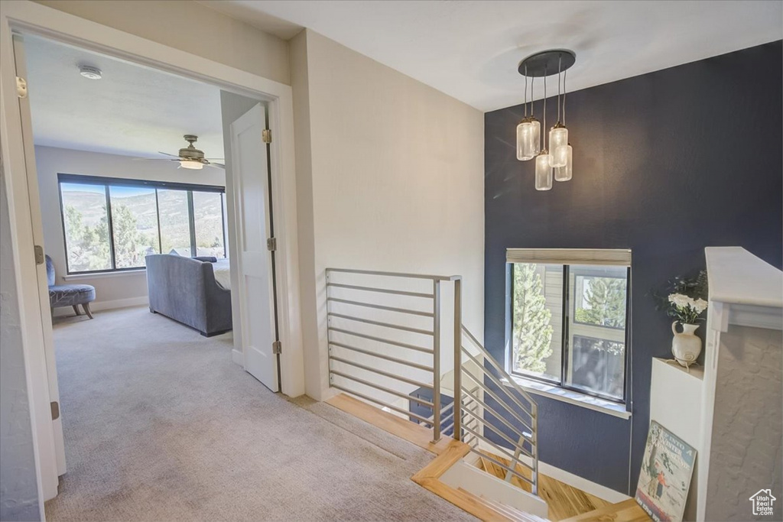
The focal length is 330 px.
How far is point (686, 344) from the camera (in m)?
2.73
